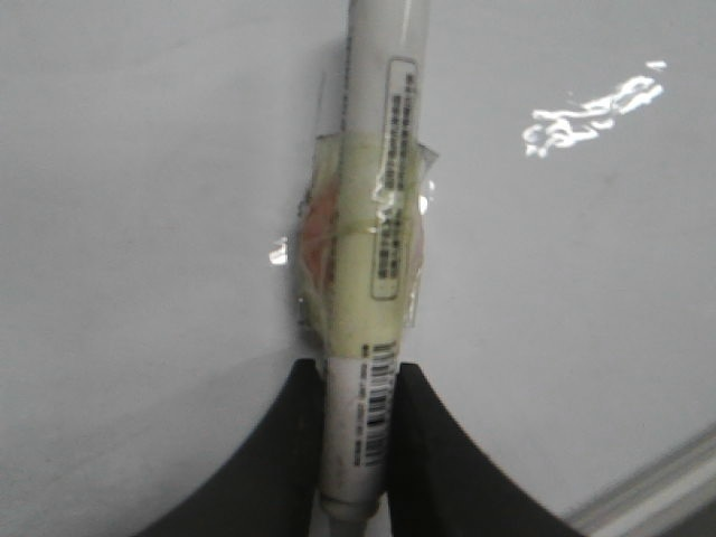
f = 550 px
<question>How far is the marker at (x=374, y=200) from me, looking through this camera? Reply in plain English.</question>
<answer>Roughly 3.9 inches from the viewpoint.</answer>
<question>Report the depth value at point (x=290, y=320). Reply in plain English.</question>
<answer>About 5.1 inches from the camera.</answer>
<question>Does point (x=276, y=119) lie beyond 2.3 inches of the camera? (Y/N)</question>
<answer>Y</answer>
